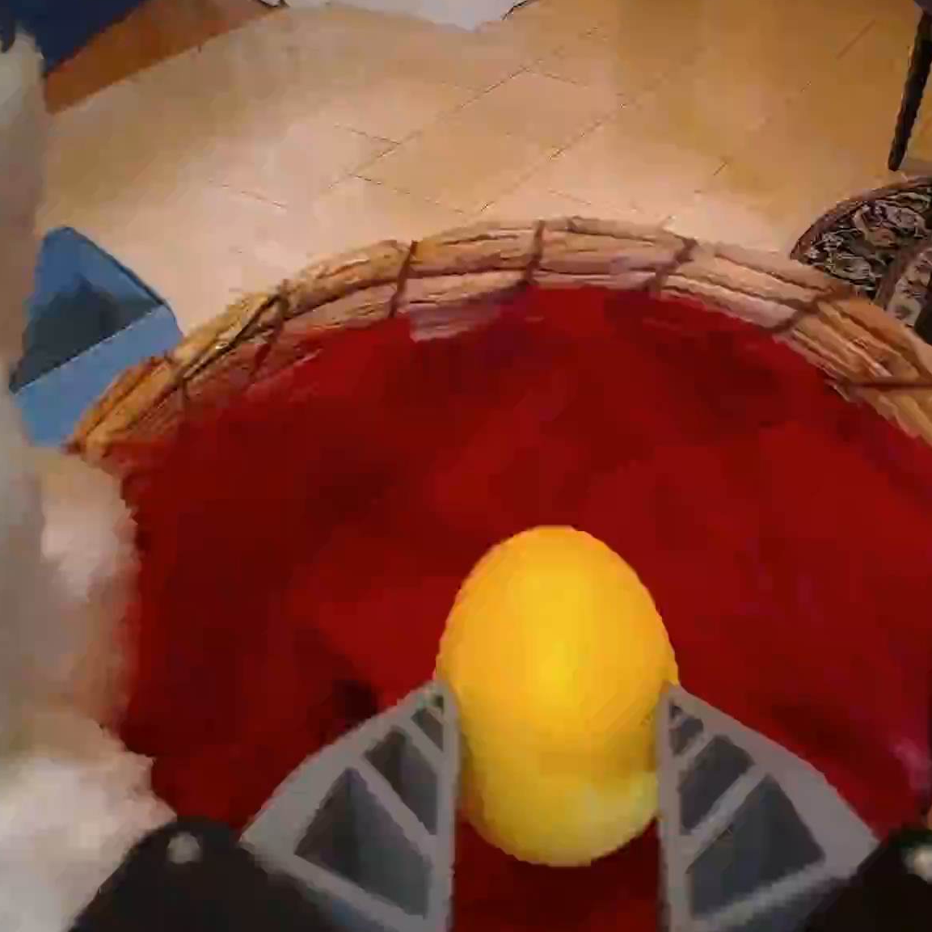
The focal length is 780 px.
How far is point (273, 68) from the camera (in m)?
2.502
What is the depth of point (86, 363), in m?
1.095
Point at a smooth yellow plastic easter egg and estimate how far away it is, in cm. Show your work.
Position in the image: (556, 681)
Edges: (527, 529), (594, 860)
Span in the image = sqrt((594 - 527)^2 + (860 - 529)^2) = 338 px
Physical span: about 5.5 cm
Depth = focal length * physical span / span in the image = 780 * 5.5 / 338 = 12.7 cm
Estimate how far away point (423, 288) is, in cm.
20.3
